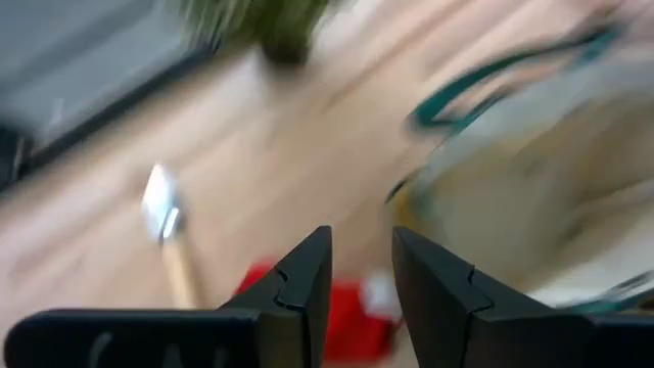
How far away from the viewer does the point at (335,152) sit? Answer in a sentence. The point at (335,152) lies at roughly 354 mm from the camera.
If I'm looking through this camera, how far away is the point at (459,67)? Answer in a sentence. The depth at the point at (459,67) is 379 mm.
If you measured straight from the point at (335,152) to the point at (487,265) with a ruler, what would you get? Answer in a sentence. The Euclidean distance from the point at (335,152) to the point at (487,265) measures 209 mm.
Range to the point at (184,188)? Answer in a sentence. The depth of the point at (184,188) is 350 mm.
